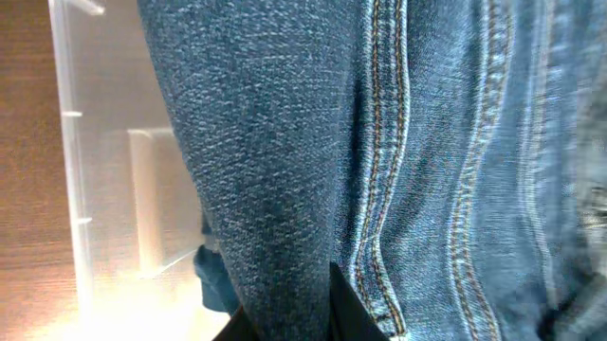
Tell me the distance between the camera and the point at [217, 269]. Use inches.

The image puts the point at [217, 269] at a depth of 9.1 in.

What distance separates the point at [153, 119] from the camera in inches?

Measured from the camera, the point at [153, 119] is 10.8 in away.

what depth is the point at [24, 228] at
Use inches.

In camera coordinates, the point at [24, 228] has a depth of 10.9 in.

Let me know whether the point at [42, 84] is farther from the camera than 20 in. (Y/N)

N

